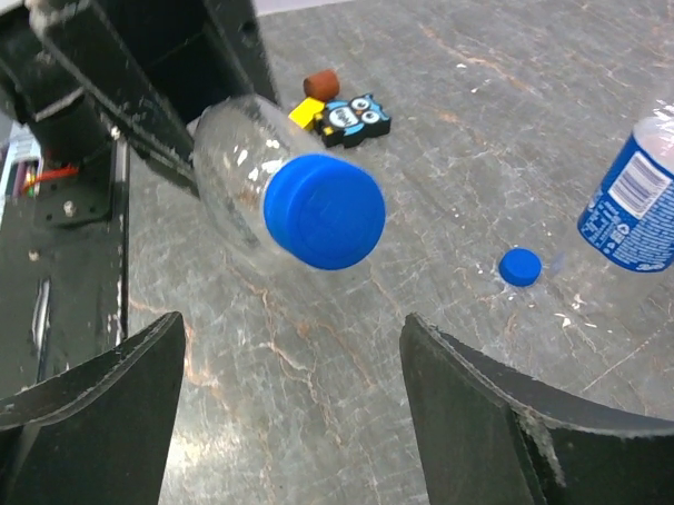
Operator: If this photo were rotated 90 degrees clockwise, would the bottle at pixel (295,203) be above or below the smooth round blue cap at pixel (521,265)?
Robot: above
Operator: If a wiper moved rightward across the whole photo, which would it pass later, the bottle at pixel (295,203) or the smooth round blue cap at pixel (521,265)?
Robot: the smooth round blue cap
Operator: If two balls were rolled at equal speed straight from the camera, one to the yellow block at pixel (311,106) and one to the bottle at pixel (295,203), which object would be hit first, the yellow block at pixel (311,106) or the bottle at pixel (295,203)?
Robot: the bottle
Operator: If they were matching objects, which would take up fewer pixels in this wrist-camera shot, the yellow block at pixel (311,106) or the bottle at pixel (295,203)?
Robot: the yellow block
